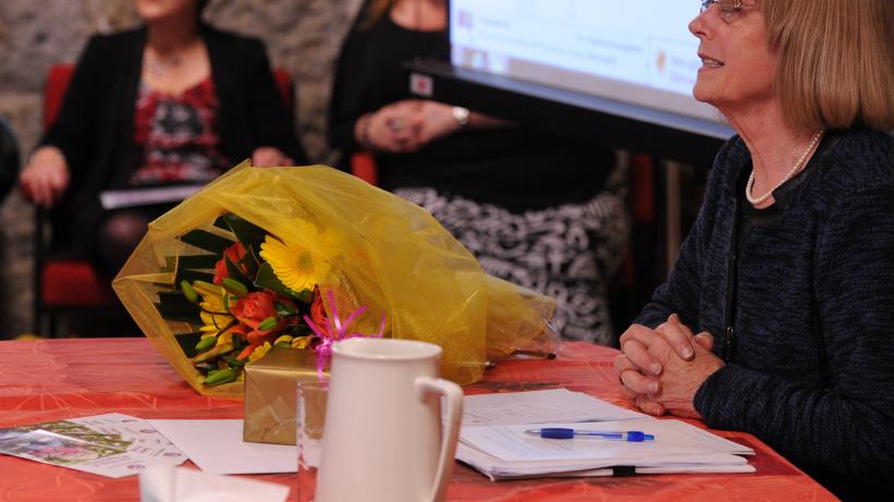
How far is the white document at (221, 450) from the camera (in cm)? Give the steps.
Opposite edges: (147, 421), (296, 470)
Physical span across the view: about 18.1 cm
Span in the image = sqrt((296 - 147)^2 + (470 - 421)^2) = 157 px
Focal length: about 3040 px
Distance = focal length * physical span / span in the image = 3040 * 18.1 / 157 = 350.5 cm
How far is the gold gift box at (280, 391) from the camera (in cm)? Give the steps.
Opposite edges: (286, 349), (286, 445)
Physical span across the view: about 11.1 cm
Span in the image = 445 - 349 = 96 px
Distance = focal length * physical span / span in the image = 3040 * 11.1 / 96 = 351.5 cm
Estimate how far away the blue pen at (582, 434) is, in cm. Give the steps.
Opposite edges: (526, 432), (654, 436)
Physical span across the view: about 15.1 cm
Span in the image = sqrt((654 - 526)^2 + (436 - 432)^2) = 128 px
Distance = focal length * physical span / span in the image = 3040 * 15.1 / 128 = 358.6 cm
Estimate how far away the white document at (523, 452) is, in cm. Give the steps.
Opposite edges: (457, 459), (753, 450)
Physical span across the view: about 34.4 cm
Span in the image = sqrt((753 - 457)^2 + (459 - 450)^2) = 296 px
Distance = focal length * physical span / span in the image = 3040 * 34.4 / 296 = 353.3 cm
